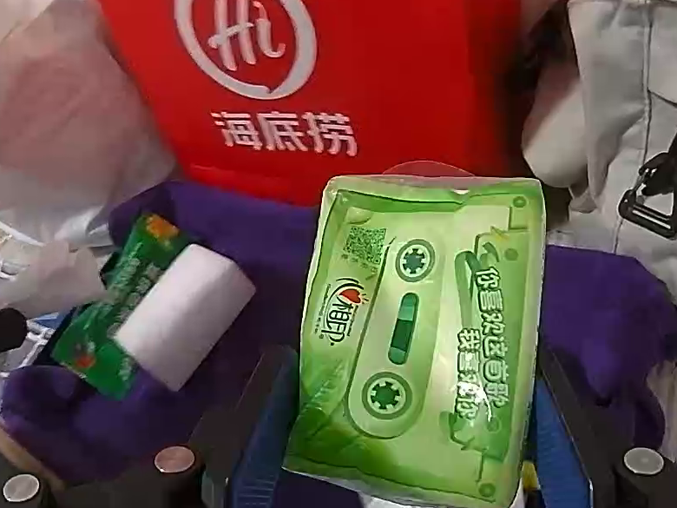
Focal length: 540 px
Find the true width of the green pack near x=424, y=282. 49 mm
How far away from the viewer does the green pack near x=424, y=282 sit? 111 mm
